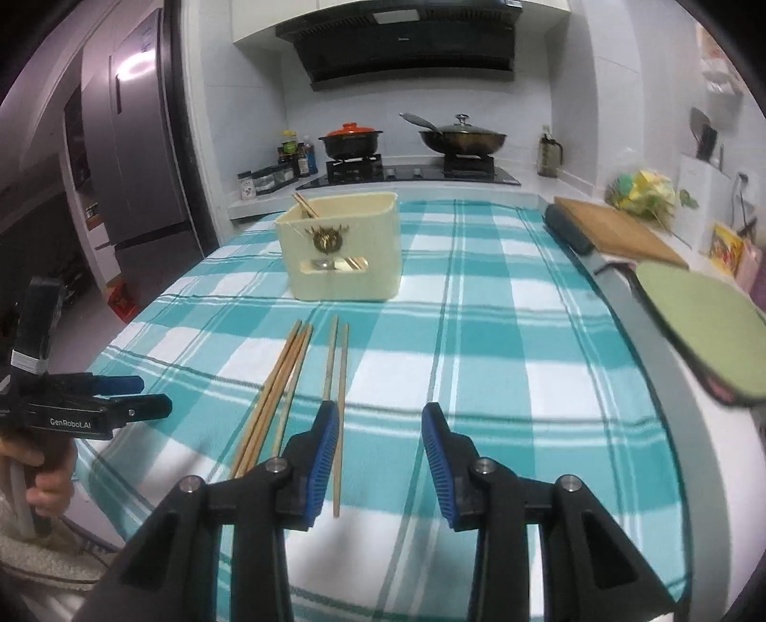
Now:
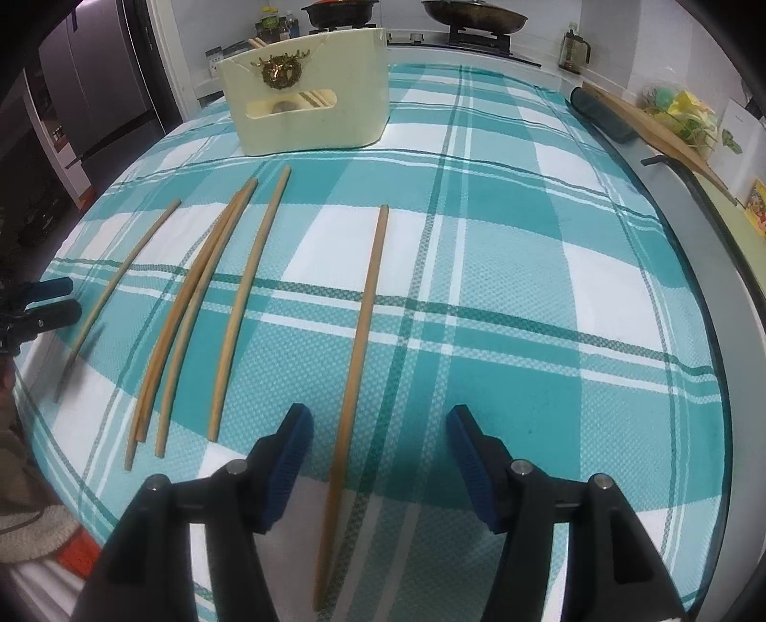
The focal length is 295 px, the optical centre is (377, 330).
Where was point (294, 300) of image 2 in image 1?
[355, 413]
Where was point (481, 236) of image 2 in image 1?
[469, 365]
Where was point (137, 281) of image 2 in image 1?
[224, 390]
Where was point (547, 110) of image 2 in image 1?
[526, 235]
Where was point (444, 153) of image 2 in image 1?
[444, 303]
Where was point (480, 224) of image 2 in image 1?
[469, 357]
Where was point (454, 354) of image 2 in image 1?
hidden
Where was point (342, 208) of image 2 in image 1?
[378, 353]
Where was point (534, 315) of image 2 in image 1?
[502, 412]
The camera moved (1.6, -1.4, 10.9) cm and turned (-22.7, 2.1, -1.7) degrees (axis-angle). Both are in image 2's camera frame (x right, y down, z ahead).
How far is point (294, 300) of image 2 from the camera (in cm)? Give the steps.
Same point in image 1: (355, 413)
Lens distortion: small
Without the rotation = (355, 413) rotated by (22.7, -2.1, 1.7) degrees = (344, 293)
Shift in x = 344 − 294 = 50 px
Pixels from centre = 344 − 377 = -33 px
Depth = (focal length × move right − pixels from centre × move ahead) / shift = (295 × 1.6 − (-33) × 10.9) / 50 = (472 − (-359.7)) / 50 = 831.7 / 50 = 16.6 cm
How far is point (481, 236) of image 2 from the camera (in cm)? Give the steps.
Same point in image 1: (469, 365)
Lens distortion: too large to triangulate
Depth ≈ 17.7 cm
